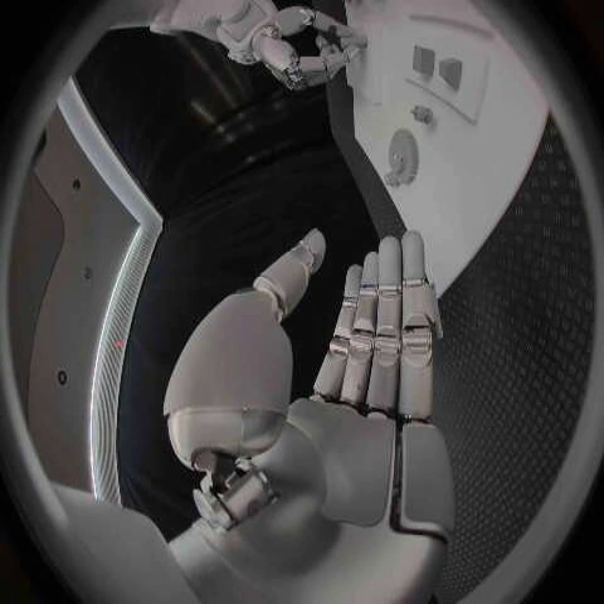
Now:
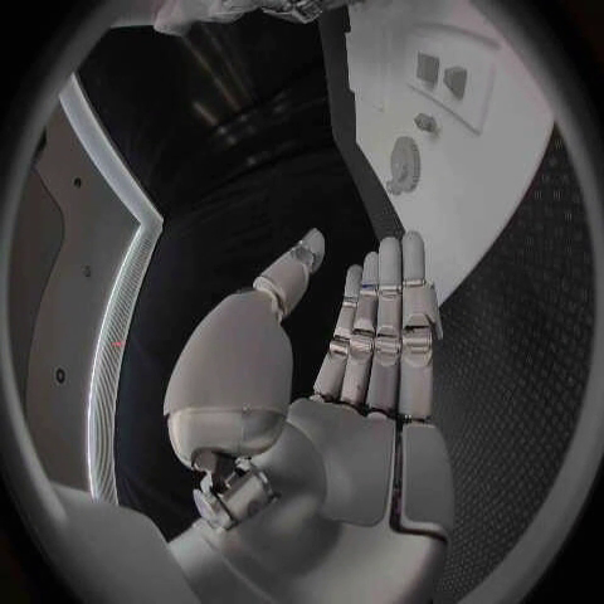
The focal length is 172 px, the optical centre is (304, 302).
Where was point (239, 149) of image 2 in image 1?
[238, 147]
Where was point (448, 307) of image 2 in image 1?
[448, 298]
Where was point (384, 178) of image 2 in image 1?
[382, 171]
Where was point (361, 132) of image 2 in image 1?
[359, 127]
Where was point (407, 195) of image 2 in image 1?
[405, 187]
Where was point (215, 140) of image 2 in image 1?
[214, 138]
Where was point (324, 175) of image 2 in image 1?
[323, 172]
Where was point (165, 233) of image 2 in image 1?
[165, 233]
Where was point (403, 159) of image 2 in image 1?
[401, 151]
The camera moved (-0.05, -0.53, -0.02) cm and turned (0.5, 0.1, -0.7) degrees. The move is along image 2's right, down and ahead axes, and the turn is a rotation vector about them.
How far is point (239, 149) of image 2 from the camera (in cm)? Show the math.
In image 1: (238, 147)
Lens distortion: too large to triangulate
Estimated depth ≈ 111.0 cm
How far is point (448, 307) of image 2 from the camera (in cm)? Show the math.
In image 1: (448, 298)
Lens distortion: too large to triangulate
Estimated depth ≈ 16.9 cm
